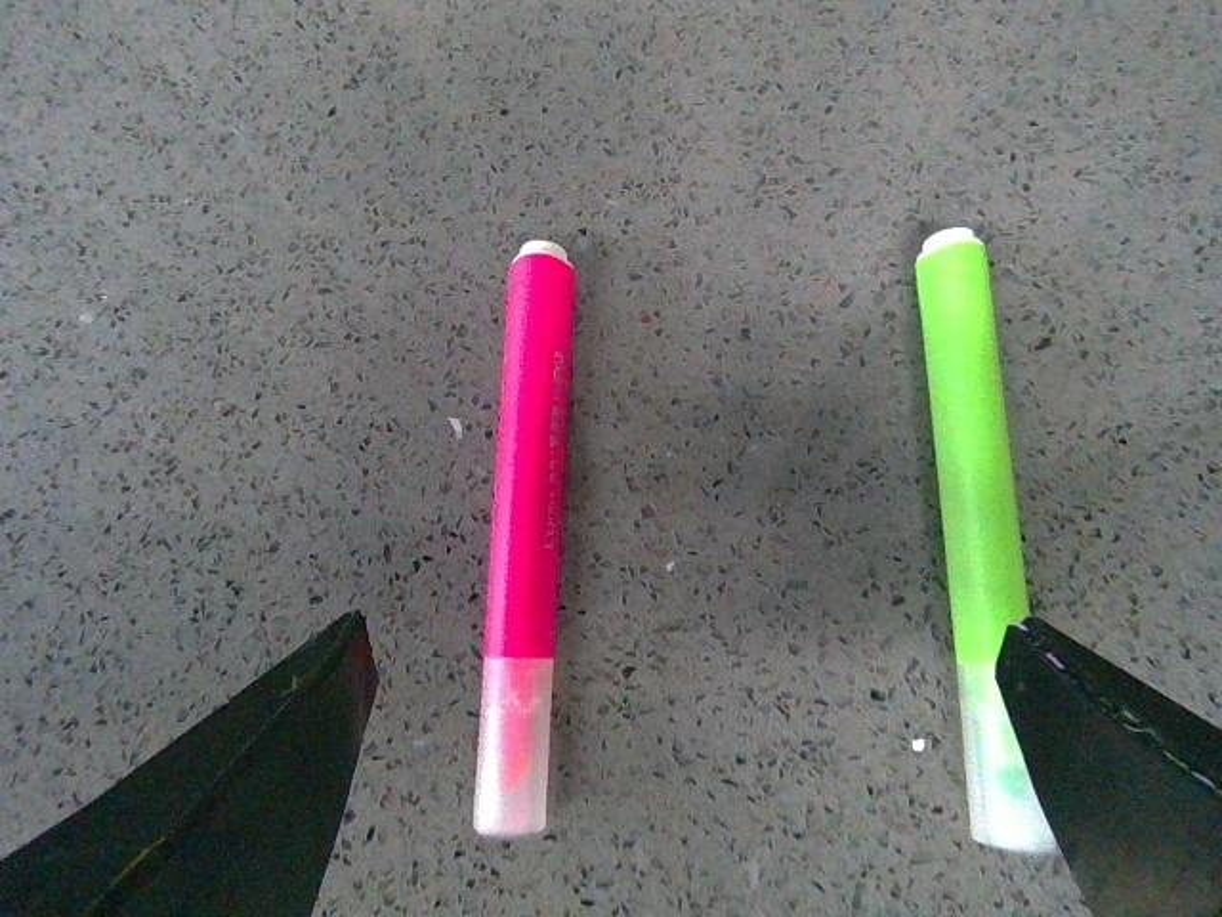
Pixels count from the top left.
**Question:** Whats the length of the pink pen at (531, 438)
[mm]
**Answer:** 130 mm

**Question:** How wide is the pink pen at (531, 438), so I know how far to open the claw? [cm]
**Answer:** 1.5 cm

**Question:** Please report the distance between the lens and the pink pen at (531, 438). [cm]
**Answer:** 16.7 cm

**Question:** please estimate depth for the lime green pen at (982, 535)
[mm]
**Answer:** 156 mm

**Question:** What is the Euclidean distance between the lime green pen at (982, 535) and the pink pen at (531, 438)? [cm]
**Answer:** 9.7 cm

